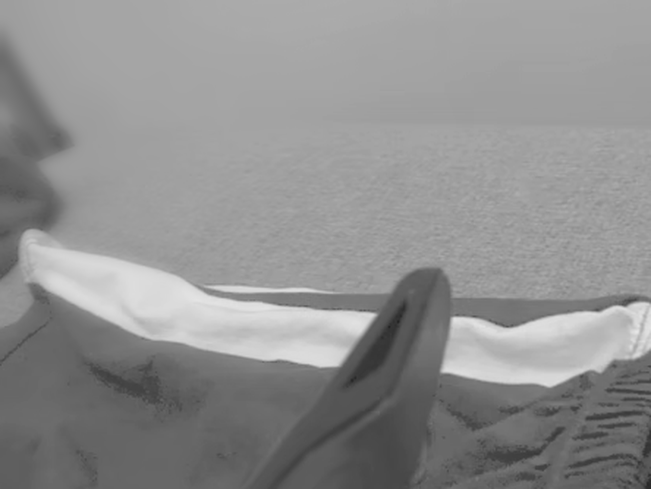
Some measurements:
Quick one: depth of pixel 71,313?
13.2 in.

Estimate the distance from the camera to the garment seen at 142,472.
10.3 in.

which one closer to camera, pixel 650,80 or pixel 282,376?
Pixel 282,376.

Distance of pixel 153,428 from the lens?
11.1 in.

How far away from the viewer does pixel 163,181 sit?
19.5 in.

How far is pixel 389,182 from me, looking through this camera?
15.5 in.

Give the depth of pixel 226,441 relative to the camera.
10.0 in.

